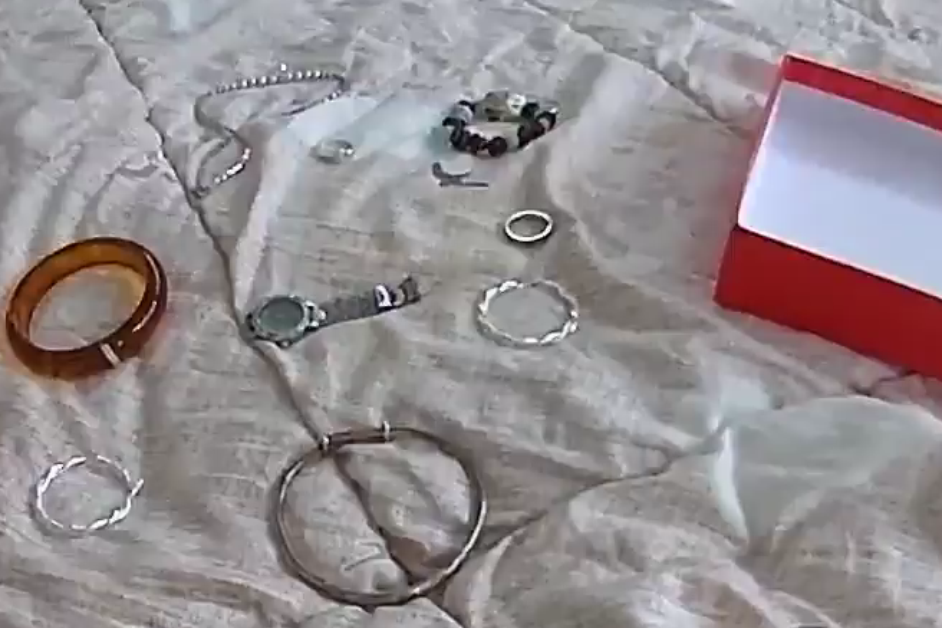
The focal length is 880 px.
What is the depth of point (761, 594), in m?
0.249
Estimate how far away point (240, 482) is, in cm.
29.6
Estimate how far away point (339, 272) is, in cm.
36.7
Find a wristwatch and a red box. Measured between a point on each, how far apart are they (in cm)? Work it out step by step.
Wristwatch: pixel (285, 318), depth ≈ 35.0 cm
Red box: pixel (915, 233), depth ≈ 40.0 cm
Difference in the image plane ≈ 30.3 cm
Depth difference = 40.0 - 35.0 = 5.0 cm
Total distance = sqrt(difference in the image plane^2 + depth difference^2) = sqrt(30.3^2 + 5.0^2) = 30.7 cm
